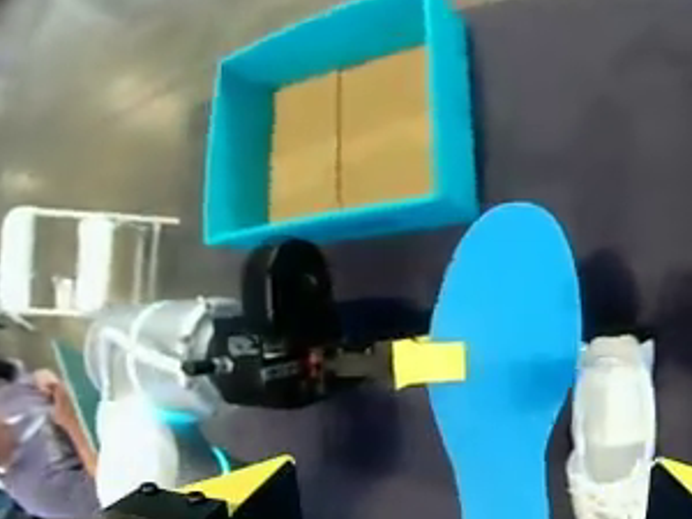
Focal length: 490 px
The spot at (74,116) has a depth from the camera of 320.5 cm.
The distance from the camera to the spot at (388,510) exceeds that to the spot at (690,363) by 20.6 cm.
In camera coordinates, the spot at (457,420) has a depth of 27.5 cm.
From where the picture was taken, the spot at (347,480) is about 70.2 cm away.
